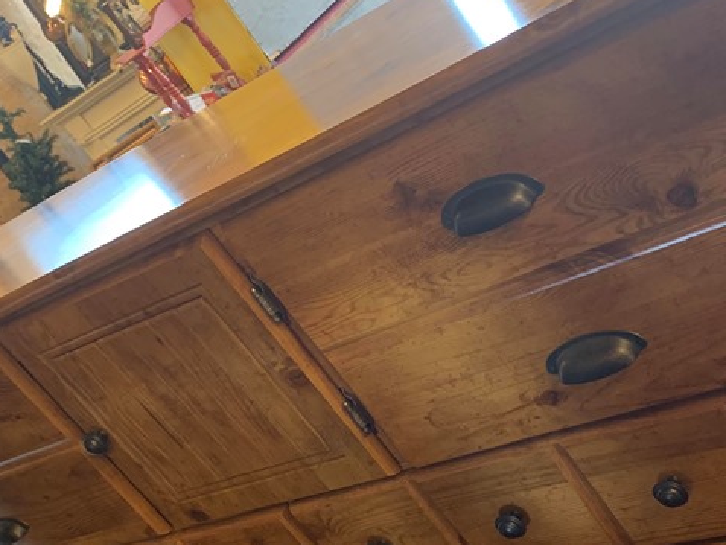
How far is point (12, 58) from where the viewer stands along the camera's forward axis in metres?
5.47

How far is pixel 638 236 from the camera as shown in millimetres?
985

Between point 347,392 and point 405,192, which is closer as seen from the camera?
point 405,192

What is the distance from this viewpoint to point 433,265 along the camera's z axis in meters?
1.09

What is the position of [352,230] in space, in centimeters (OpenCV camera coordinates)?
(-1, -4, 111)

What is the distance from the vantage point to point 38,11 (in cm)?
540

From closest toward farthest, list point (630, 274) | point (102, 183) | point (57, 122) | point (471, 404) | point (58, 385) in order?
point (630, 274), point (471, 404), point (58, 385), point (102, 183), point (57, 122)

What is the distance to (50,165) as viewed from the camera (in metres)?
5.52

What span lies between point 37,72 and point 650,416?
4880 mm

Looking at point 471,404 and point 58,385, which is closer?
point 471,404

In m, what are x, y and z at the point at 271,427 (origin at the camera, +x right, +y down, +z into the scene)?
(-0.11, 0.19, 1.34)

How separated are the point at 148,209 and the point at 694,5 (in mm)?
683

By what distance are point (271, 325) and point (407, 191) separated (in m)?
0.26

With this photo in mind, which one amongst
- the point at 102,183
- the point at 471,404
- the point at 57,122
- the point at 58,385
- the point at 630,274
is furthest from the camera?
the point at 57,122

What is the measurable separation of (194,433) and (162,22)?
1.90 metres

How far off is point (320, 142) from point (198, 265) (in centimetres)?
25

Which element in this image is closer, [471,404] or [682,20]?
[682,20]

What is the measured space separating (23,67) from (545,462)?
4835 millimetres

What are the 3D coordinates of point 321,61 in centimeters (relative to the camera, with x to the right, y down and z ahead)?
(-5, -29, 148)

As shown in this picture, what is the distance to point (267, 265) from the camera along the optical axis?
1178mm

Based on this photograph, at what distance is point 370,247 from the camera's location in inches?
43.6

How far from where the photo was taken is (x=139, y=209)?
51.6 inches

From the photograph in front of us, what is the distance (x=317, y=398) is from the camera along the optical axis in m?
1.27
